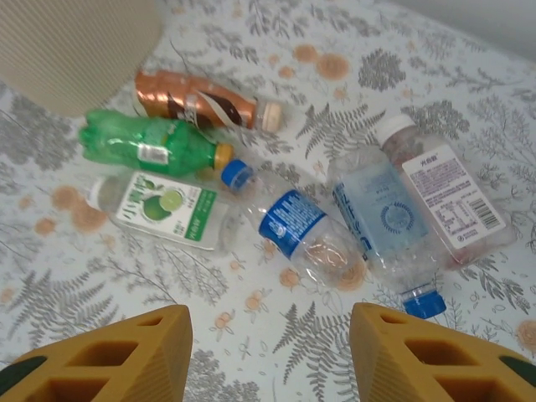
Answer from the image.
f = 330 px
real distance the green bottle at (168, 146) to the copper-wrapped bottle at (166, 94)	6 cm
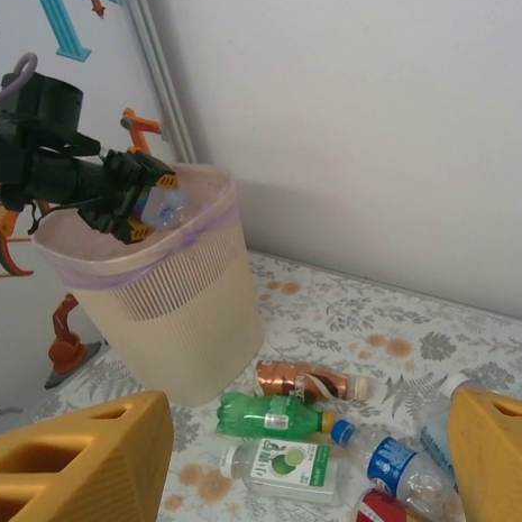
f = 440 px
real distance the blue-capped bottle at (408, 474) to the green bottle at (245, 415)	22 cm
